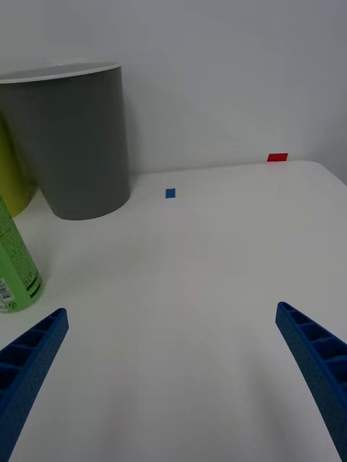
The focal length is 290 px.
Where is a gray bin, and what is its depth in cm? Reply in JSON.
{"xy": [74, 133], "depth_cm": 40.8}
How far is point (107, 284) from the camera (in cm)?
37.3
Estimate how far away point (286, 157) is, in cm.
64.5
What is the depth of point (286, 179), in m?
0.575
